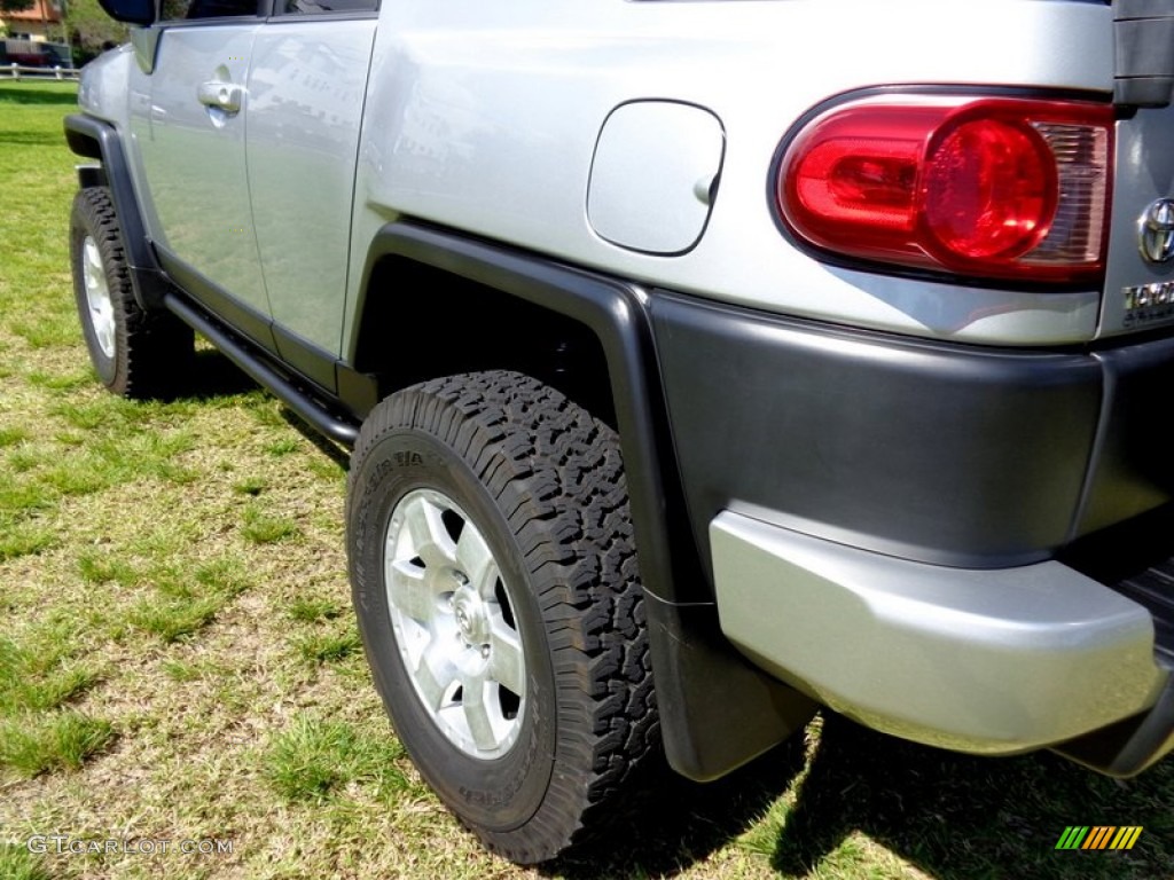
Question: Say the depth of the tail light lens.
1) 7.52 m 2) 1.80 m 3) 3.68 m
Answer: 2

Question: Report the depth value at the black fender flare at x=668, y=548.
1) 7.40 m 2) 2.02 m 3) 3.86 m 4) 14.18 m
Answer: 2

